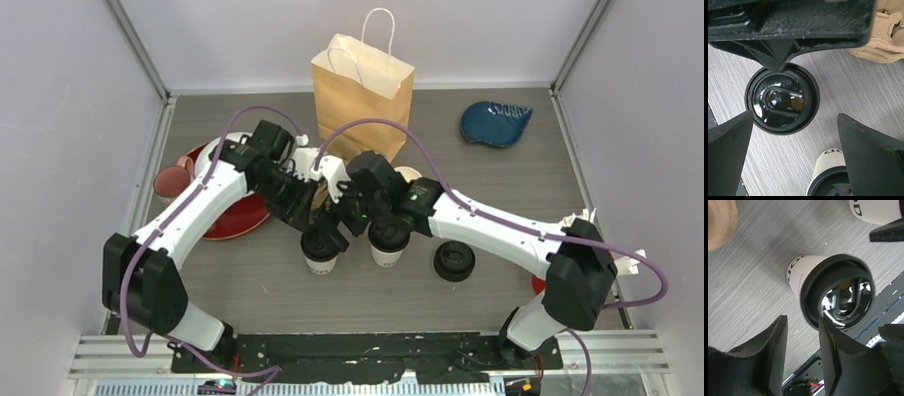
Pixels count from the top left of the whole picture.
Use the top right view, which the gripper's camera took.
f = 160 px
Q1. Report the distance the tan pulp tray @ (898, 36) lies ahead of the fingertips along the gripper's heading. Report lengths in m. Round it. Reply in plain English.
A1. For the fingertips to be even with the tan pulp tray @ (898, 36), the arm must advance 0.14 m.

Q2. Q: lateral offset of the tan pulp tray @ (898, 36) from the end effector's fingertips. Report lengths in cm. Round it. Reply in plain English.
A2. Measured sideways from the fingers, the position of the tan pulp tray @ (898, 36) is 15 cm right.

